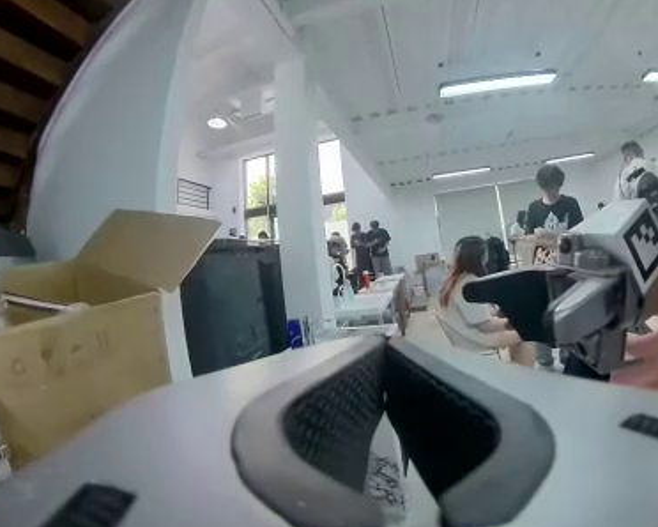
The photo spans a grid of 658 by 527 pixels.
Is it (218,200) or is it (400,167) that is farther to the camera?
(218,200)

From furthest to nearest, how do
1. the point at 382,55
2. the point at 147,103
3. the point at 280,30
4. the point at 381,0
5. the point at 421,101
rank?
the point at 421,101, the point at 382,55, the point at 280,30, the point at 381,0, the point at 147,103

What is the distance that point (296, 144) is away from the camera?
1629mm

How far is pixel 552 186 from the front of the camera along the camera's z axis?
150.8cm

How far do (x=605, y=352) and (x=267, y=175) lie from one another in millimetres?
5370

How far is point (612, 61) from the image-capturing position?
1.37m

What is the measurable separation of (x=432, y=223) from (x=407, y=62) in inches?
117.50

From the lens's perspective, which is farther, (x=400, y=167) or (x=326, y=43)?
(x=400, y=167)

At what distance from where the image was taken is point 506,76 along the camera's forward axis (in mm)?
1639

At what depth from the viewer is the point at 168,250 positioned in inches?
29.59

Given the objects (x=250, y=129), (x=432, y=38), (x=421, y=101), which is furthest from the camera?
(x=250, y=129)

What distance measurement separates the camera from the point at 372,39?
169.4cm

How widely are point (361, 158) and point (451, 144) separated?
1543 mm

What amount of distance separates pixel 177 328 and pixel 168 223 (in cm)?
37.4

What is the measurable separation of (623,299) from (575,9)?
2772 mm

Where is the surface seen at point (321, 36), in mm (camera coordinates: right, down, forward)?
(-137, -1773, 1657)

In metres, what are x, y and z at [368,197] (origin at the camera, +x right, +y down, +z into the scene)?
(0.705, -1.193, 4.679)

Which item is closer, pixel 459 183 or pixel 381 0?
pixel 381 0

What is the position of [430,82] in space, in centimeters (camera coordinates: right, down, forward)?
(103.4, -190.7, 225.6)

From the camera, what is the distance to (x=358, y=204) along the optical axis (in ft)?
15.59

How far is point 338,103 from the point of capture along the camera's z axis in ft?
8.45

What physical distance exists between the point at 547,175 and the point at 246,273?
7.136 feet

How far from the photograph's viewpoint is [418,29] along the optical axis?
1.53 meters
